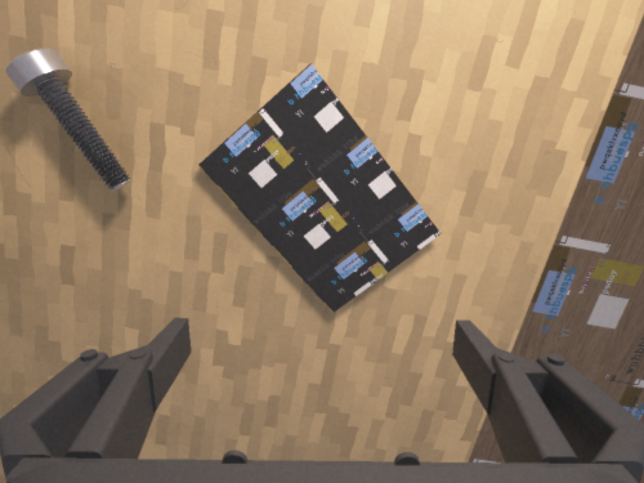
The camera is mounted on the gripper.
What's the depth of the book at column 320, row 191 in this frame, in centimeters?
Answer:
32.6 centimeters from the camera.
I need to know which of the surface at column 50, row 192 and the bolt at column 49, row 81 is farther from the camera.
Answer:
The surface at column 50, row 192, by depth.
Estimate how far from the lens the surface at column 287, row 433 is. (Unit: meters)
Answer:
Depth: 0.416 meters.
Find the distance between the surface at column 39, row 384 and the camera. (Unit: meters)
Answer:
About 0.396 meters from the camera.
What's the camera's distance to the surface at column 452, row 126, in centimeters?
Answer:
About 32.1 centimeters from the camera.
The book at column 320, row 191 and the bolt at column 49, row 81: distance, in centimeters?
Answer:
Just about 21.5 centimeters.
